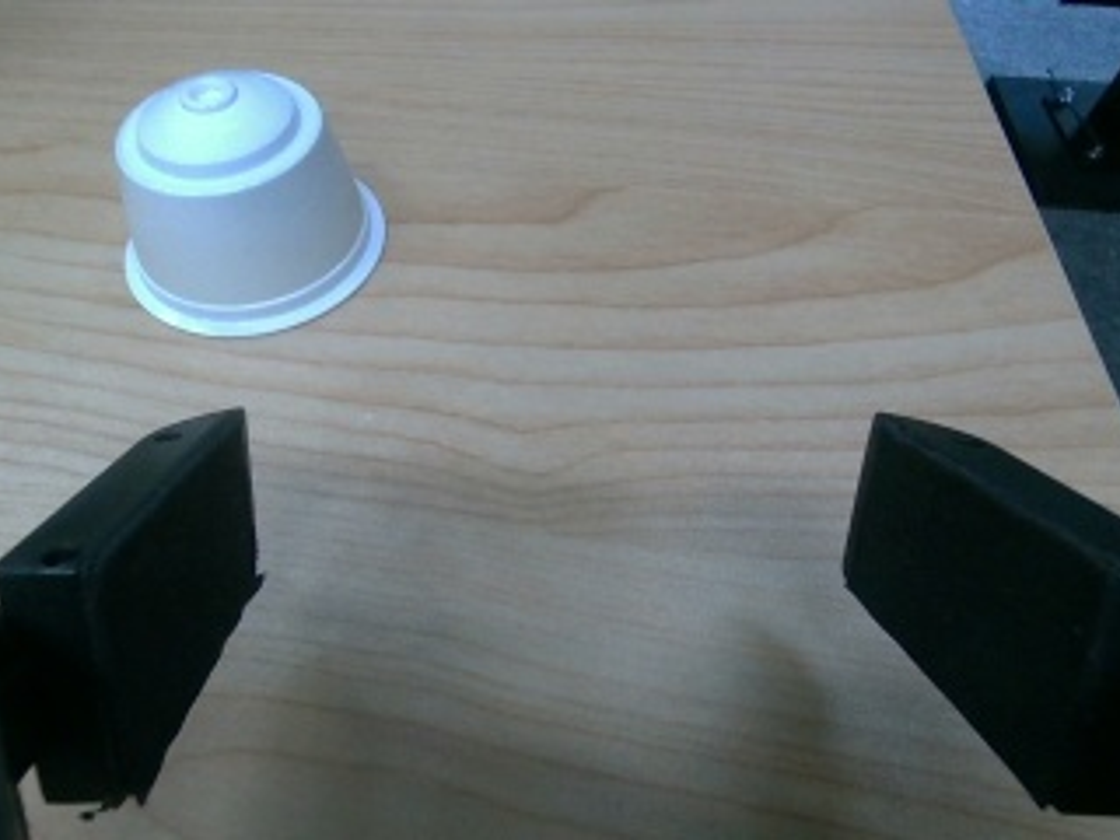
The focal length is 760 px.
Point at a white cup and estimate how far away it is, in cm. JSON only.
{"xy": [250, 211], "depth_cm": 13.1}
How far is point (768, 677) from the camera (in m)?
0.107
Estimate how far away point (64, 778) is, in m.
0.065
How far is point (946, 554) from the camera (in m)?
0.078
